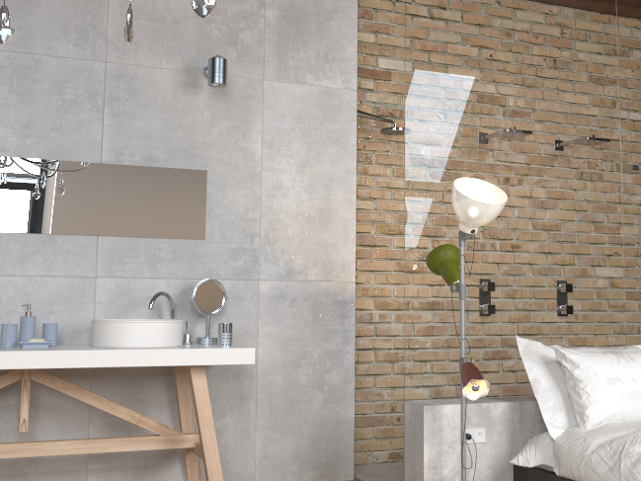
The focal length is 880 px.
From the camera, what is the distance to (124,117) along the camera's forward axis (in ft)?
15.2

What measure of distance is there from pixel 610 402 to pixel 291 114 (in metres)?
2.30

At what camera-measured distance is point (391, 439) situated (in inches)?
219

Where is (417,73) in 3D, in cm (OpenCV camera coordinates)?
(51, -88, 458)

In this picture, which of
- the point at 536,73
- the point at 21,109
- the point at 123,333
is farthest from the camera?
the point at 536,73

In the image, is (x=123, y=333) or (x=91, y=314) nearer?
(x=123, y=333)

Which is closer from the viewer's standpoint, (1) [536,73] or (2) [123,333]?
(2) [123,333]

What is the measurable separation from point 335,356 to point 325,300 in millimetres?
316

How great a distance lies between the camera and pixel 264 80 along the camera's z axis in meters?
4.94

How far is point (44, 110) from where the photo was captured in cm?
451

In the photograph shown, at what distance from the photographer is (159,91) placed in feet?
15.5

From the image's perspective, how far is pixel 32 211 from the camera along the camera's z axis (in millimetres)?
4446

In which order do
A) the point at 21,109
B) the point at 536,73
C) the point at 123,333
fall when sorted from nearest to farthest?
the point at 123,333 < the point at 21,109 < the point at 536,73

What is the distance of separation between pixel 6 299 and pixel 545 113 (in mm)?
3015

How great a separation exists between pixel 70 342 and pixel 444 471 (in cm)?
196

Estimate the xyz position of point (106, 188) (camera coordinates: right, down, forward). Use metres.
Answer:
(-1.11, -0.27, 4.58)

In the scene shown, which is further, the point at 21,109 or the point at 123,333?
the point at 21,109

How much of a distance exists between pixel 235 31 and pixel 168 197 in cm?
102

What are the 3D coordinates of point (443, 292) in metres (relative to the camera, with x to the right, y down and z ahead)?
(0.64, 0.27, 4.55)

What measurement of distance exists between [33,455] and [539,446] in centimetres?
236

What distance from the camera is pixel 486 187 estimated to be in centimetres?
417

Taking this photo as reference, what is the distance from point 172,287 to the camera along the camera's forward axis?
15.4ft

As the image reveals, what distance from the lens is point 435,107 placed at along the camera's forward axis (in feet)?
15.1
